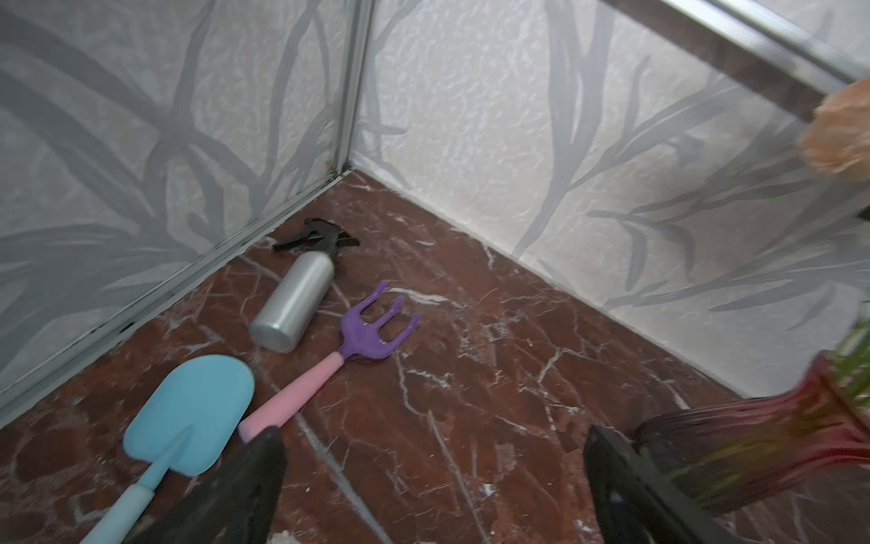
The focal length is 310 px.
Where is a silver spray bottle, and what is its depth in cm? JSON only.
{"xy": [279, 325], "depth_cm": 29.6}
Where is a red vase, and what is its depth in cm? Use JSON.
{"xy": [741, 450], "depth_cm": 31.6}
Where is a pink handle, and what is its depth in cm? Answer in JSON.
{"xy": [282, 406], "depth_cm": 27.3}
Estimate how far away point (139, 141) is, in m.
0.280
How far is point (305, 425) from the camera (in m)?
0.288
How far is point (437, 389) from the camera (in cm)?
36.0
